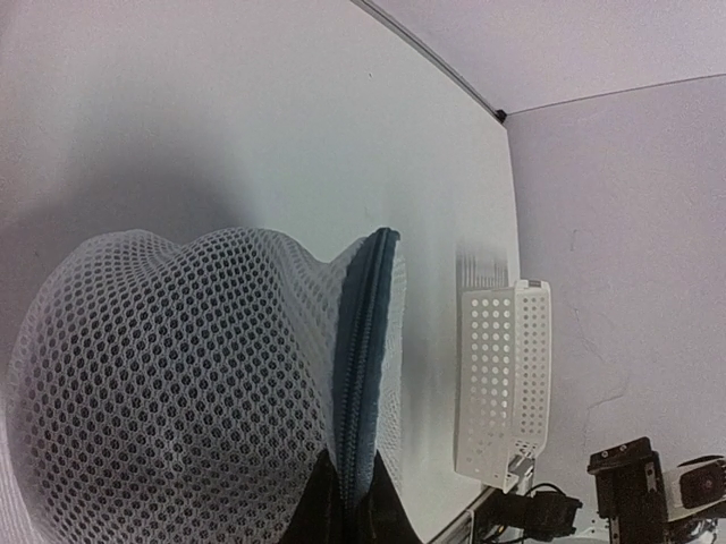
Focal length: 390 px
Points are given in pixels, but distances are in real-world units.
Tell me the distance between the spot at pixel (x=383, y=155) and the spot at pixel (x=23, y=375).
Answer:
Best guess: 14.9 inches.
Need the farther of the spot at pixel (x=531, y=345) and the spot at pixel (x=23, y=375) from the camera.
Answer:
I'd go with the spot at pixel (x=531, y=345).
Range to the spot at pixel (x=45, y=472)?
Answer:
I'd say 3.8 inches.
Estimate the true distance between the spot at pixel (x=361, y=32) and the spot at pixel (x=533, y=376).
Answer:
Looks like 23.2 inches.
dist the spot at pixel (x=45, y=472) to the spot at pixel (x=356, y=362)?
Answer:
5.0 inches or so.
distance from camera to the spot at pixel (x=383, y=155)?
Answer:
I'd estimate 16.1 inches.
